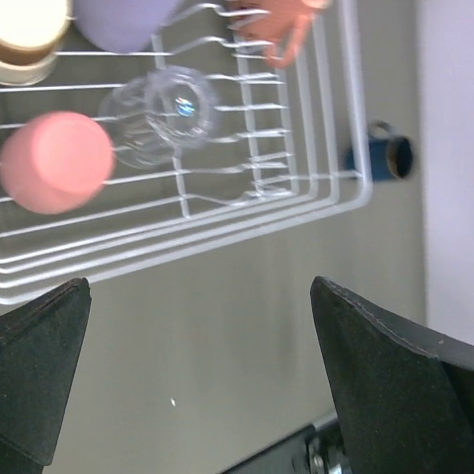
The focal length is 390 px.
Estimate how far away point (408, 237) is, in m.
0.690
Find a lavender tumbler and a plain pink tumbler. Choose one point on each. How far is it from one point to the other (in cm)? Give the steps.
Lavender tumbler: at (118, 25), depth ~ 33.2 cm
Plain pink tumbler: at (56, 162), depth ~ 24.6 cm
Difference in the image plane ~ 13.8 cm
Depth difference = 33.2 - 24.6 = 8.6 cm
Straight-line distance = sqrt(difference in the image plane**2 + depth difference**2) = sqrt(13.8**2 + 8.6**2) = 16.3 cm
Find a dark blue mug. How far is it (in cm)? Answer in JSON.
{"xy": [390, 148], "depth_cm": 52.3}
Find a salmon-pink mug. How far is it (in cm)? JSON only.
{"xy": [288, 17], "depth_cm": 41.0}
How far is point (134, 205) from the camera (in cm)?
40.8
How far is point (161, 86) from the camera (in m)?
0.305
